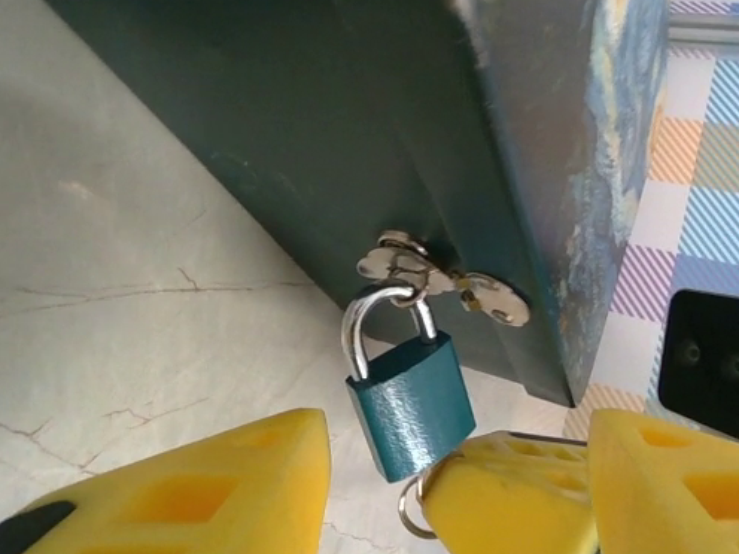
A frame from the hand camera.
[INFO] the hasp at (432, 276) offset from fingertips (centimeters; use signs: + is right and down and forward): 0, -1, 3
[INFO] jaw tip to the teal padlock at (410, 402) distance (centimeters): 3
